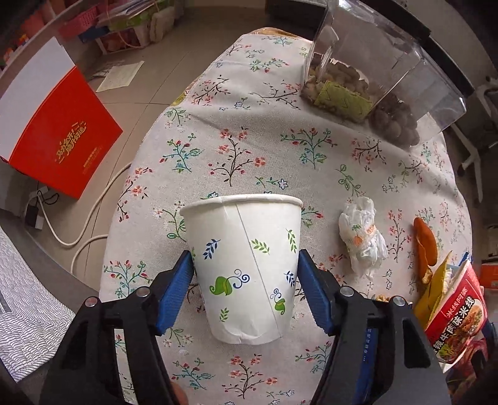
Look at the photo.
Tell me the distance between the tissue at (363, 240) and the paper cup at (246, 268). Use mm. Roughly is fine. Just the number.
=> 99
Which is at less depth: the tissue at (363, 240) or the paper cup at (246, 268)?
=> paper cup
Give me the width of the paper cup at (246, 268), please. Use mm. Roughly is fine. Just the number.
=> 57
